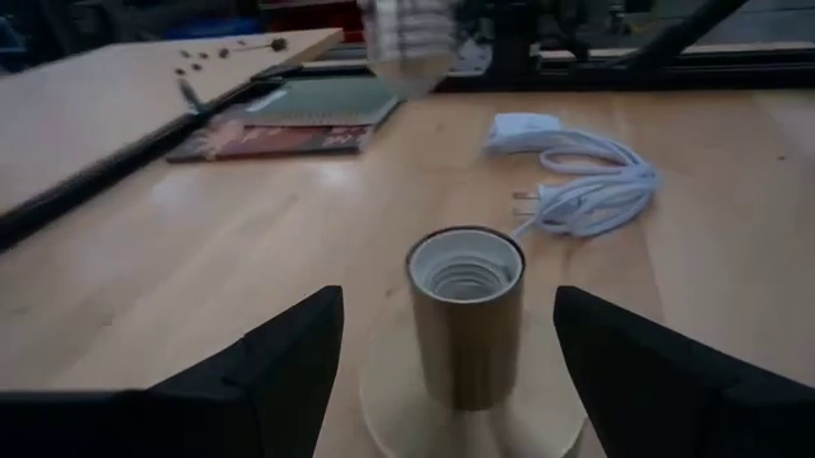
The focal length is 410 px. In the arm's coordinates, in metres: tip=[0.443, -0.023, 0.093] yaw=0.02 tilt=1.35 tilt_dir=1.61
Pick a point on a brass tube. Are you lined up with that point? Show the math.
Brass tube: pixel (467, 312)
Where the gripper would land if lowered vertically: below the image
Offset right in the image ≈ 0.007 m
Offset up in the image ≈ 0.021 m
Image right, in the arm's axes = (cos(yaw), sin(yaw)) = (cos(0.02), sin(0.02)) = (1.000, 0.020)
Image up, in the arm's axes = (-sin(yaw), cos(yaw)) = (-0.020, 1.000)
Move = offset right × image right + offset up × image up = 0.007 × (1.000, 0.020) + 0.021 × (-0.020, 1.000) = (0.007, 0.021) m
Target = tip + move = (0.443, -0.023) + (0.007, 0.021) = (0.450, -0.002) m
Length of the move = √(0.007² + 0.021²) = 0.022 m
Lined up (within 0.02 m)? 0.022 ≥ 0.02, so no
